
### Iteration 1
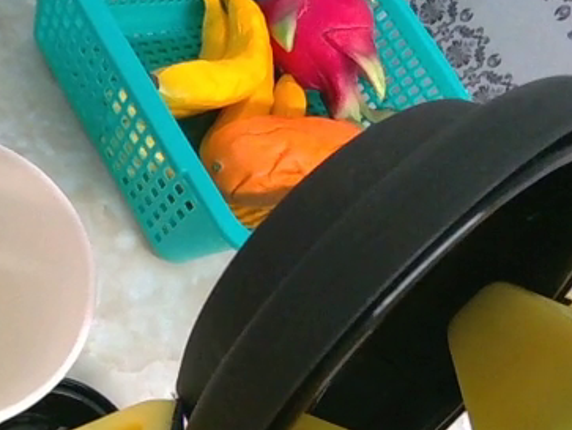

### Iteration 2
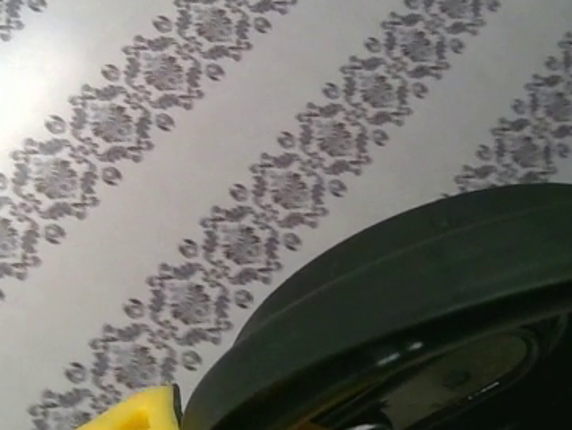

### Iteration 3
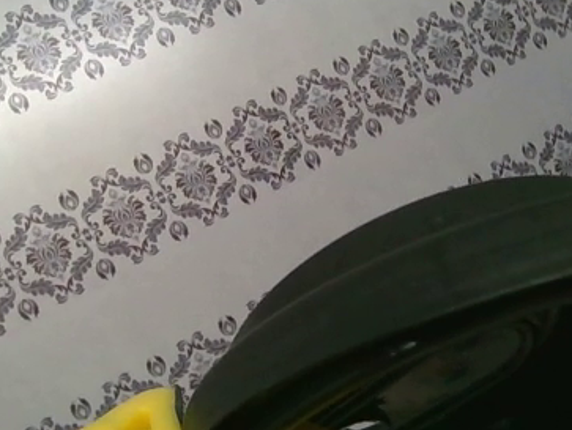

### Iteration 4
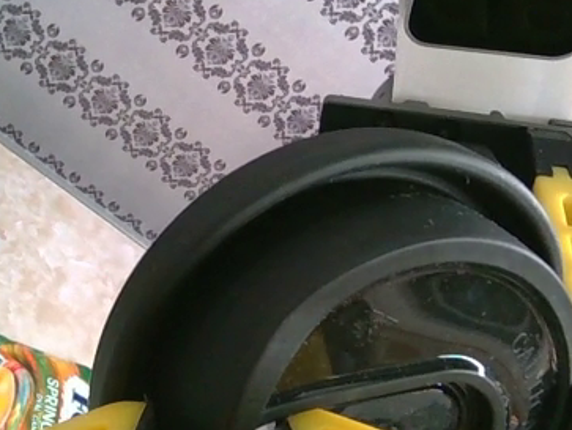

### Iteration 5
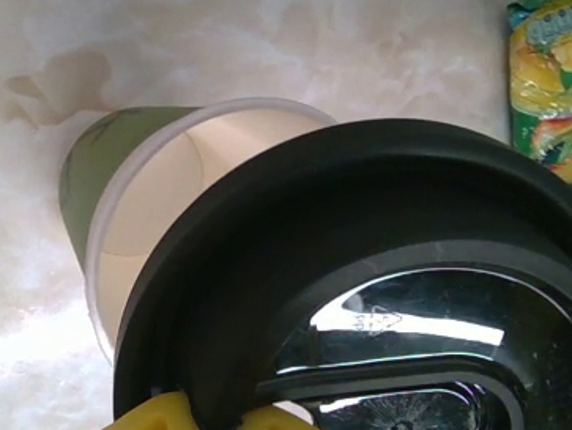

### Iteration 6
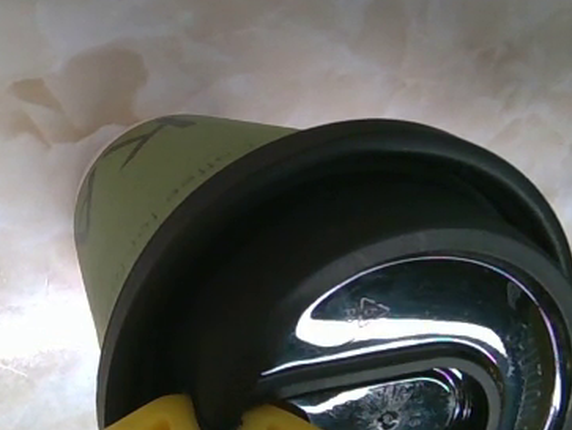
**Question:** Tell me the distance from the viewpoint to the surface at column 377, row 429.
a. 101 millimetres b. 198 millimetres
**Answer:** a. 101 millimetres

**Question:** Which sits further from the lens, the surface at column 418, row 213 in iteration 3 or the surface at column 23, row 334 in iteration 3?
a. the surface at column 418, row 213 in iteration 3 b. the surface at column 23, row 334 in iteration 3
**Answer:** b. the surface at column 23, row 334 in iteration 3

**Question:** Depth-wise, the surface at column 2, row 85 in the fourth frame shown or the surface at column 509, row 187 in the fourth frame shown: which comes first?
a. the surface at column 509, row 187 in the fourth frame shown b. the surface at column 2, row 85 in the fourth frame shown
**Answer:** a. the surface at column 509, row 187 in the fourth frame shown

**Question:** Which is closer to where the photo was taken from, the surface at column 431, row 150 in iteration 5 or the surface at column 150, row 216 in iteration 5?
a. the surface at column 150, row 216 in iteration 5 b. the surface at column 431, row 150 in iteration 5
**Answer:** b. the surface at column 431, row 150 in iteration 5

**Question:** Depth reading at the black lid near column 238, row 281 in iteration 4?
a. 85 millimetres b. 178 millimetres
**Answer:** a. 85 millimetres

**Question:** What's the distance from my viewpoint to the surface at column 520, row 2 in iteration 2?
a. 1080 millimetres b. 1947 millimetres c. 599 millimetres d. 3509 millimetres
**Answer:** c. 599 millimetres

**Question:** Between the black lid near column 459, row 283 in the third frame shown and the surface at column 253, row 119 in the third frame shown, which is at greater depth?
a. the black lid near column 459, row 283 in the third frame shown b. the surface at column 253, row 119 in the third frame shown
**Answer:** b. the surface at column 253, row 119 in the third frame shown

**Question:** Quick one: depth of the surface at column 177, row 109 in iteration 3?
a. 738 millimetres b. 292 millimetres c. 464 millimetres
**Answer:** c. 464 millimetres

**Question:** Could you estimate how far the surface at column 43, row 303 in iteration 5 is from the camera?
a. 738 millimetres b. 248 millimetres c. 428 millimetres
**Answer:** b. 248 millimetres

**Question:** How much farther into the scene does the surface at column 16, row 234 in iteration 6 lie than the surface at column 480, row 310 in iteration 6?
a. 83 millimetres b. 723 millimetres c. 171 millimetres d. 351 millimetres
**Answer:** a. 83 millimetres

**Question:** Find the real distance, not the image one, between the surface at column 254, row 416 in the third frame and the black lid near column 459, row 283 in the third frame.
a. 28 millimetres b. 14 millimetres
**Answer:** a. 28 millimetres

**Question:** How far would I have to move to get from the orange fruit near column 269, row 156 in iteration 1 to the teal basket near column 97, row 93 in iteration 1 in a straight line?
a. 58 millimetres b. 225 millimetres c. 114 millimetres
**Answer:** c. 114 millimetres

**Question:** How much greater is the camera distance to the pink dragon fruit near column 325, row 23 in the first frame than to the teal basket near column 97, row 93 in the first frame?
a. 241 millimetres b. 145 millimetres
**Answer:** b. 145 millimetres

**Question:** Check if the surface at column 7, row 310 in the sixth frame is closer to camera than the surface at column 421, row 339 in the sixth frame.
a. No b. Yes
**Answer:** a. No

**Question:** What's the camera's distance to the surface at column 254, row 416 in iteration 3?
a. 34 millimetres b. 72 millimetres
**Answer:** b. 72 millimetres

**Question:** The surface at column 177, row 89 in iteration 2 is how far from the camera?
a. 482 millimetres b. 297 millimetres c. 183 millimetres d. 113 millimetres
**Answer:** a. 482 millimetres

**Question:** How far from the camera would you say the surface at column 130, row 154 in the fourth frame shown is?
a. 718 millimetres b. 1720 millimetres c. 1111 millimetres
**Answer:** a. 718 millimetres

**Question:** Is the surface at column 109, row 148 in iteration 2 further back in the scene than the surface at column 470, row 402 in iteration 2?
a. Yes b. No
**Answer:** a. Yes

